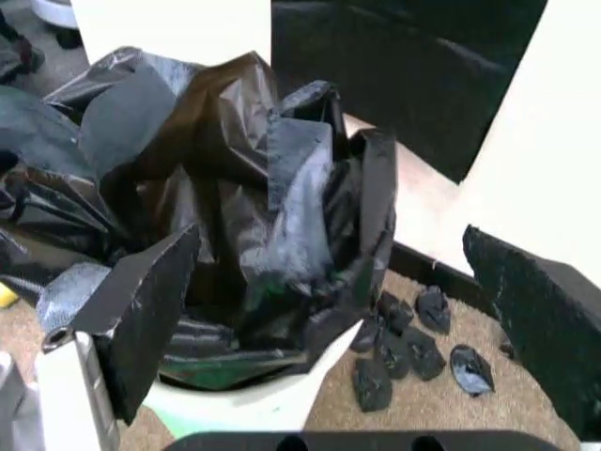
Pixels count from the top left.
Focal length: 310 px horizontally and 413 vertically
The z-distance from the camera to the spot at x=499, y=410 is 47 cm.
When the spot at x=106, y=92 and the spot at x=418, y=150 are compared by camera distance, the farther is the spot at x=418, y=150.
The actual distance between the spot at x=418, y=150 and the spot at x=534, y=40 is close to 15 cm.
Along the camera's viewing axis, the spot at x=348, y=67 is 41 cm out.
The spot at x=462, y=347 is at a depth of 51 cm.
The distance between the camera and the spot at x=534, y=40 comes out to 34 cm.
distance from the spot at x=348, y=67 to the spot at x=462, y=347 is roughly 39 cm
